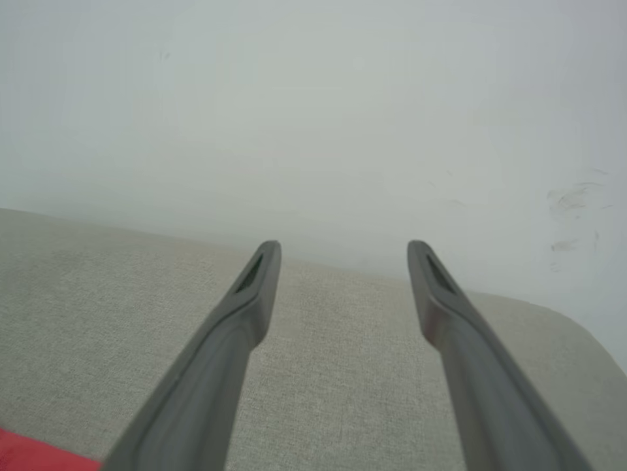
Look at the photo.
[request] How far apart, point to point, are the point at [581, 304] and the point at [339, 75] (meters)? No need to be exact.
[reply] About 0.64 meters apart.
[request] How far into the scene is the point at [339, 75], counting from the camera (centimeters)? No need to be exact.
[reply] It's roughly 51 centimeters from the lens.
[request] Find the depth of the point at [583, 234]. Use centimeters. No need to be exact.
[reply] Around 53 centimeters.
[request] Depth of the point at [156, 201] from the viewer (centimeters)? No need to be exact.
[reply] It's 71 centimeters away.
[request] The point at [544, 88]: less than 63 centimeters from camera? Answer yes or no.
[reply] yes
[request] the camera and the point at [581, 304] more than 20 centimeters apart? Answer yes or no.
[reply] yes
